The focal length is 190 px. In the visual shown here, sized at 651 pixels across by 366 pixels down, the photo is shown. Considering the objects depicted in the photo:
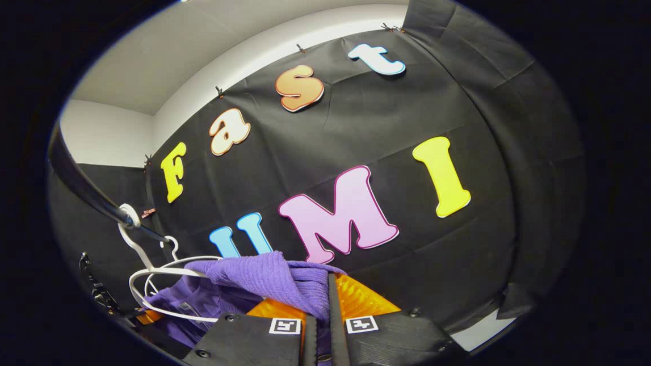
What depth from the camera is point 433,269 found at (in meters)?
0.486

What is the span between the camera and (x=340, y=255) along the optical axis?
0.553 metres

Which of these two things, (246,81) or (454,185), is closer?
(454,185)

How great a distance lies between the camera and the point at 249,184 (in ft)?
2.131

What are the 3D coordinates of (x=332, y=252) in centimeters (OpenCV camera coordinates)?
(2.6, 25.9, 55.8)

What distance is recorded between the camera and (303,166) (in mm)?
612

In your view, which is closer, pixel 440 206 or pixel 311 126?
pixel 440 206

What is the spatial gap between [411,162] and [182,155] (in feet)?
3.463

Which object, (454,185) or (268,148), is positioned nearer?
(454,185)

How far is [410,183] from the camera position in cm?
53.0

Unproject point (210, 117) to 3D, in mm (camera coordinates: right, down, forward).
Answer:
(-582, -386, 738)

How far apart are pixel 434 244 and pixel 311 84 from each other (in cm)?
82.9

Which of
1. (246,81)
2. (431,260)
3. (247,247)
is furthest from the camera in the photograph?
(246,81)

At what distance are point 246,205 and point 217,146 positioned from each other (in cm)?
34.7

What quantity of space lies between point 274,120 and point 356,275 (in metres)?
0.715

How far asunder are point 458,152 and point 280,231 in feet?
2.324

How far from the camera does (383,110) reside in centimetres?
58.0

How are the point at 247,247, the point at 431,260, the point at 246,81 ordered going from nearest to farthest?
the point at 431,260, the point at 247,247, the point at 246,81

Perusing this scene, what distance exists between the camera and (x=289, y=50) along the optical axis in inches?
30.90

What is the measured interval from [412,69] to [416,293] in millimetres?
1030

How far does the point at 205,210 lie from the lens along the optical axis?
0.675 meters

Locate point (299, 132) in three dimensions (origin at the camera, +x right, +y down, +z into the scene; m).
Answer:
(-0.093, -0.209, 0.631)

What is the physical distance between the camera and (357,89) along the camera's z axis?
0.609m
